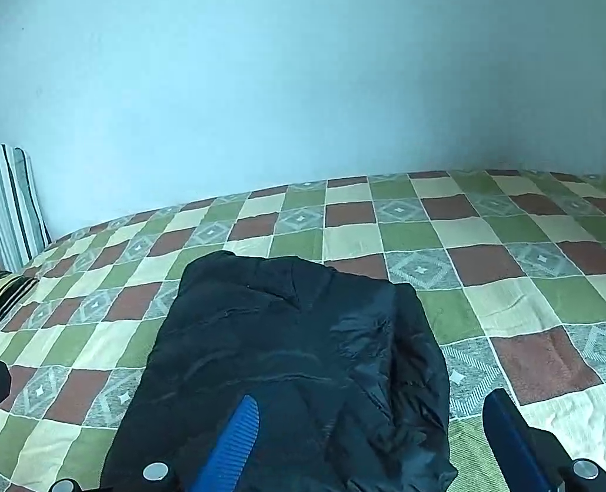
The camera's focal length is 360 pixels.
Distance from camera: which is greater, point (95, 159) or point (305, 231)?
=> point (95, 159)
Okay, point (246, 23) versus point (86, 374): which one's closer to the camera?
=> point (86, 374)
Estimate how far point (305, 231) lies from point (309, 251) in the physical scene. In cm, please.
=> 8.2
